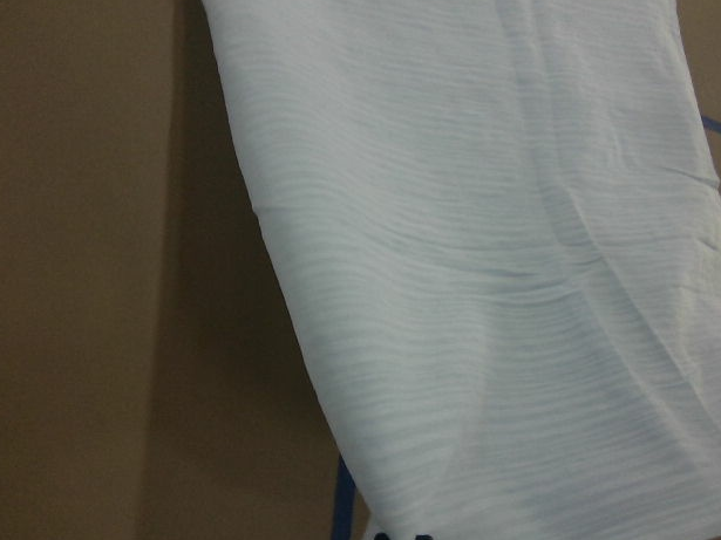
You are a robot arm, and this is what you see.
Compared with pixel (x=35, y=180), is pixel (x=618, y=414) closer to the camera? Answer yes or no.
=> No.
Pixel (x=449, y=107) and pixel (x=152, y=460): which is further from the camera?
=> Pixel (x=449, y=107).
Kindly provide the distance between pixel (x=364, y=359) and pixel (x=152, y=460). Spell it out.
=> One hundred four millimetres.
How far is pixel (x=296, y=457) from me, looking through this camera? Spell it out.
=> Two hundred forty-three millimetres.
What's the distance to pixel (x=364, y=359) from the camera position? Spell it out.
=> One hundred eighty-nine millimetres.
